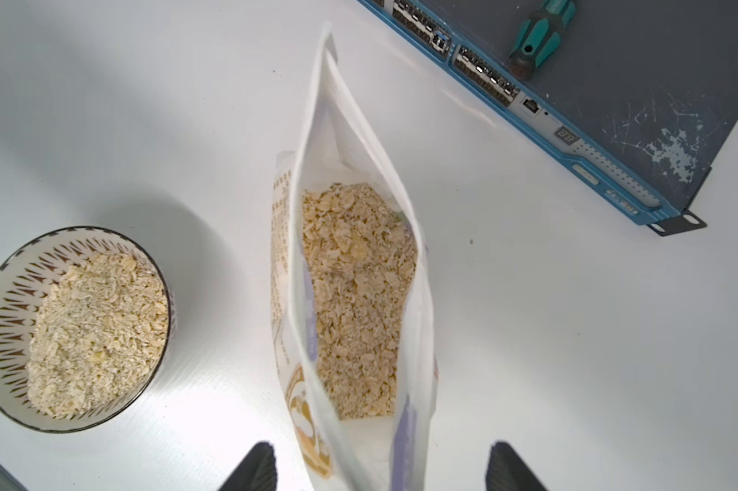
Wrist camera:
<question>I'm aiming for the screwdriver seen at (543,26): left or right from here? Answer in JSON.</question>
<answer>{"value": "right"}</answer>
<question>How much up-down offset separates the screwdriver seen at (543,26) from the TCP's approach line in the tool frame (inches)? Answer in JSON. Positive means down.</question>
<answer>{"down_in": -3.9}</answer>
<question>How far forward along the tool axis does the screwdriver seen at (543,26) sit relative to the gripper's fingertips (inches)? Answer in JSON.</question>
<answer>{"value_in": 9.3}</answer>
